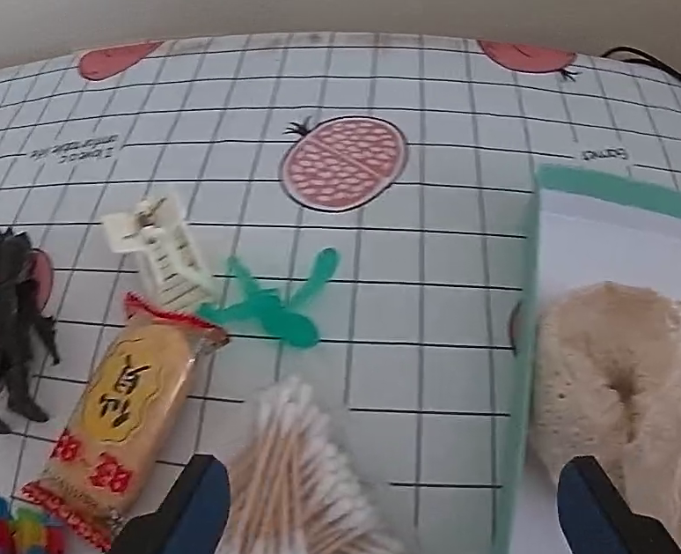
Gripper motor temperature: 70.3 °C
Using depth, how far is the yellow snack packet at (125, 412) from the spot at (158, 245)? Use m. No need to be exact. 0.08 meters
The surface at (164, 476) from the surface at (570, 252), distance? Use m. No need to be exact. 0.21 meters
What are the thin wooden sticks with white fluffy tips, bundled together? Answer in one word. Swabs
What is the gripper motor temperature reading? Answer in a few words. 70.3 °C
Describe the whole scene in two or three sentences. Several small items are spread out on a white surface with a dark grid and fruit pictures, including a wrapped snack, a bundle of thin sticks, a green plastic piece, a white plastic piece and a dark figure. On the right is a green-edged box with a cream, textured ring-shaped item in it. Two dark gripper tips show at the bottom edge.
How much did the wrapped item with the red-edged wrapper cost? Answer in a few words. Can't tell from the photo.
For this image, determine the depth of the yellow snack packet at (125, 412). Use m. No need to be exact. 0.18 meters
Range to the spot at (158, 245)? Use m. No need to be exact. 0.23 meters
